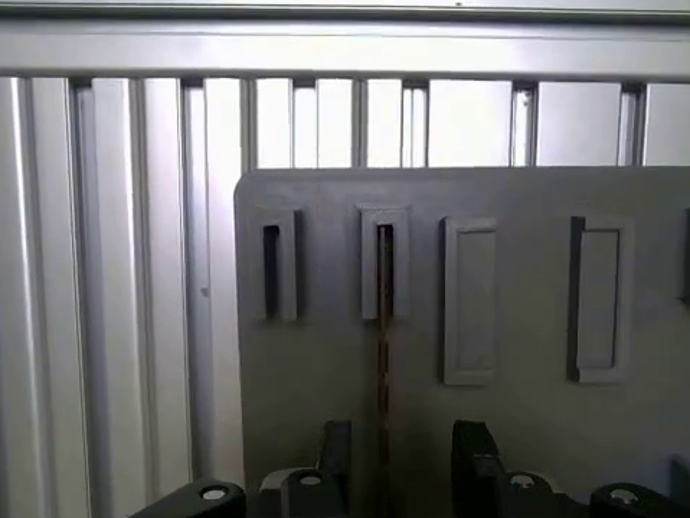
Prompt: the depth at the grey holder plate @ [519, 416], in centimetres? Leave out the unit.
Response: 20.4

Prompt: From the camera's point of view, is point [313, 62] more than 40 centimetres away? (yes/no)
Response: No

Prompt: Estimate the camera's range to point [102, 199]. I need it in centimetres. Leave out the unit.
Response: 21.0

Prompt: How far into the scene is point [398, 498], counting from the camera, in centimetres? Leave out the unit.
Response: 20.8

